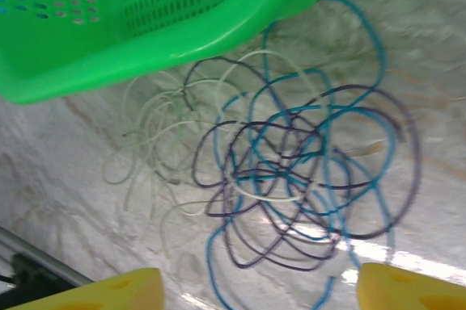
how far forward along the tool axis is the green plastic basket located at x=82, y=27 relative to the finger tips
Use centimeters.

20 centimeters

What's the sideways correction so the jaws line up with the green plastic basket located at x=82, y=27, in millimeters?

left by 139 millimeters

